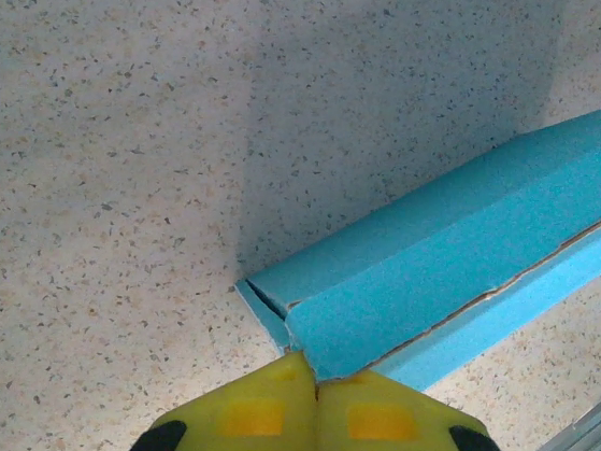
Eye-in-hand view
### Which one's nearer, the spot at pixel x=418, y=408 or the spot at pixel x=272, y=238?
spot at pixel x=418, y=408

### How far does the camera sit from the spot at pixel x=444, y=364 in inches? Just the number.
3.8

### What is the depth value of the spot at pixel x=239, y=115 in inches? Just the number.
8.8

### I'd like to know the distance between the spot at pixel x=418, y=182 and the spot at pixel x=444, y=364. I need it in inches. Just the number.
6.5

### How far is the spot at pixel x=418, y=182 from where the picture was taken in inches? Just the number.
9.7

